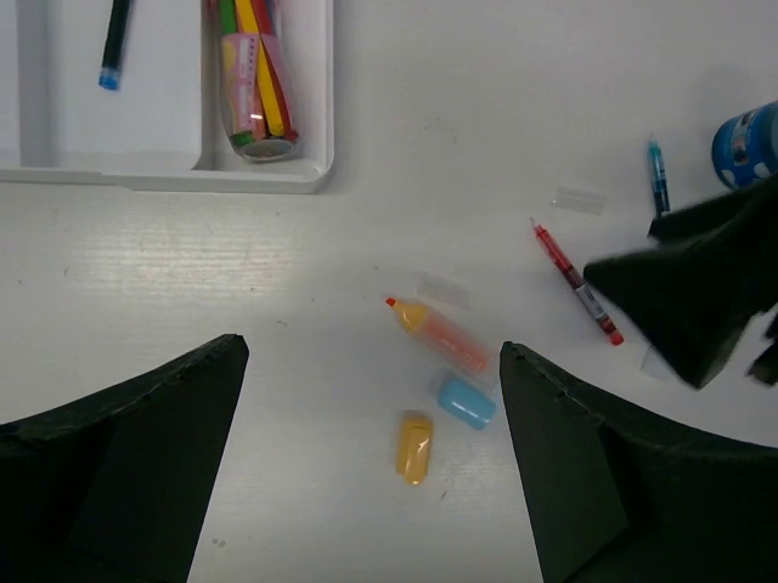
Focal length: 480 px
Query: The light-blue eraser seen at column 460, row 397 — how long is it? A rough figure will do.
Result: About 4 cm
Query: Distance, the blue pen seen at column 654, row 152 to the red pen seen at column 561, row 260? A rough figure will do.
Result: About 12 cm
Query: Check whether the width of the light-blue eraser seen at column 460, row 397 is under 1 cm. Answer yes or no.
Result: No
